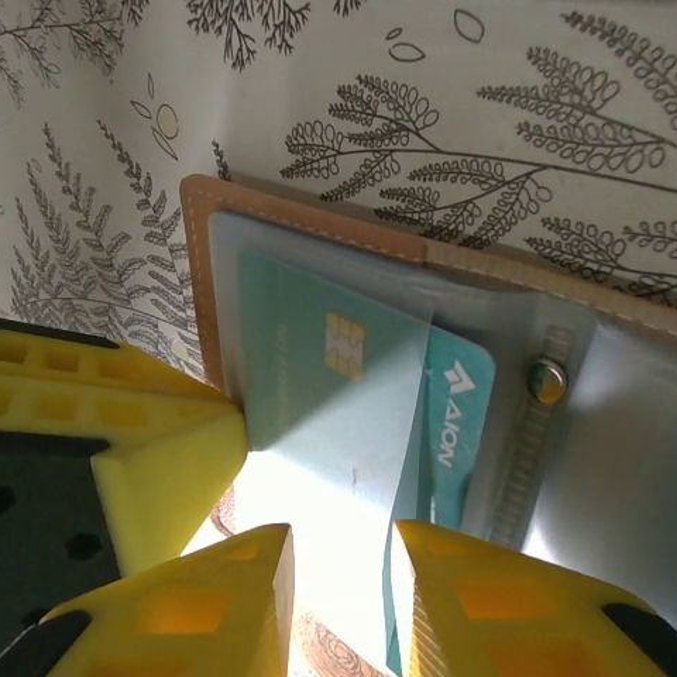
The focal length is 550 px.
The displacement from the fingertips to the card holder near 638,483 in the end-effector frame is 4.1 centimeters to the right, 2.1 centimeters up and 0.9 centimeters back.
